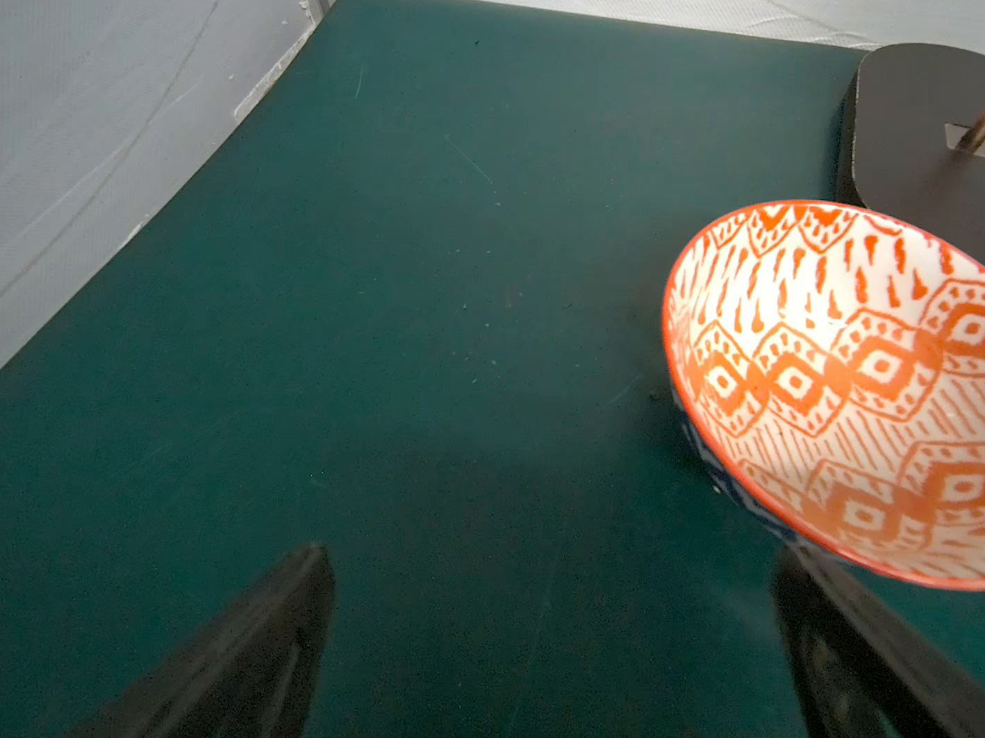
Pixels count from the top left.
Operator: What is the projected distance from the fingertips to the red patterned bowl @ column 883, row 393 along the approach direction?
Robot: About 6.9 cm.
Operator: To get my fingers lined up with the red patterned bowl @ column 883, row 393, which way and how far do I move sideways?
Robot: Right: 11.2 cm.
